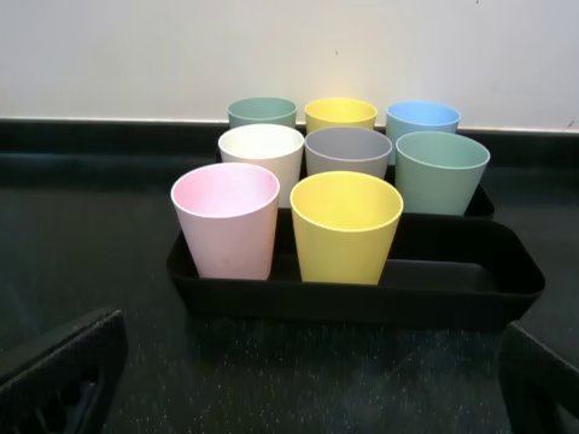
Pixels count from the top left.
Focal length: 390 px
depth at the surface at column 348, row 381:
25 cm.
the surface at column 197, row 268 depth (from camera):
32 cm.
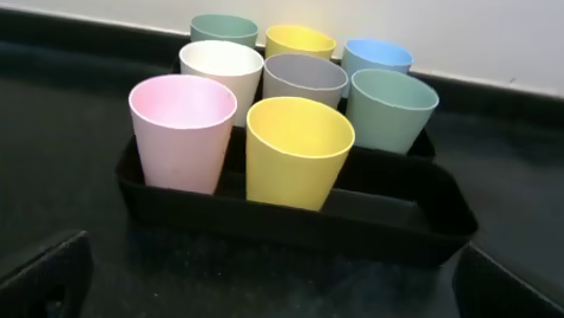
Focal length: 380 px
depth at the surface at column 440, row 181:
35 cm.
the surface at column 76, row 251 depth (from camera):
9 cm.
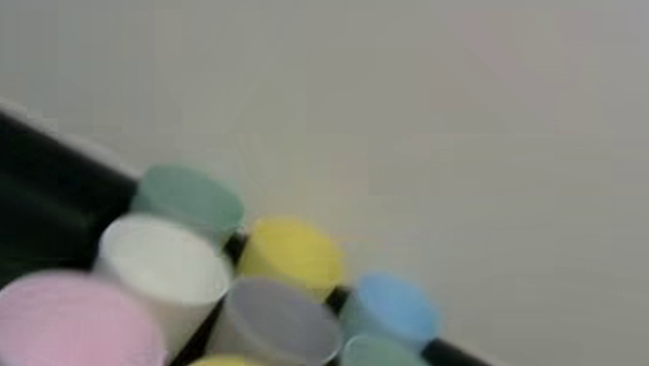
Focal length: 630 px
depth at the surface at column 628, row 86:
52 cm.
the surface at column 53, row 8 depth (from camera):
57 cm.
